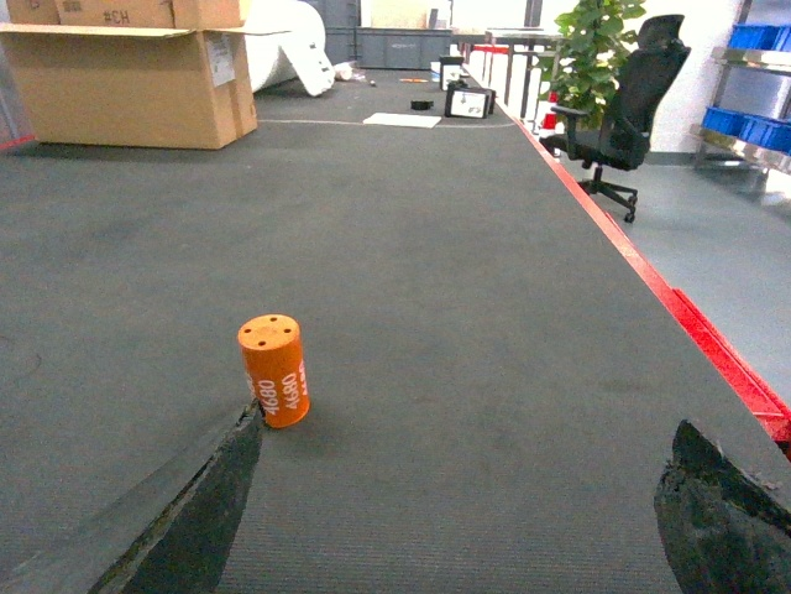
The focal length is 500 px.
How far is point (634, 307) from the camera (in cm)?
57.7
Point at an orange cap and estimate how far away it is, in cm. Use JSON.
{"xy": [270, 339], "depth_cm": 36.4}
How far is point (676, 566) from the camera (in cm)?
9.2
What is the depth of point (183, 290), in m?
0.586
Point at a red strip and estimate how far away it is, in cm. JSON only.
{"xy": [773, 413], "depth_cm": 43.9}
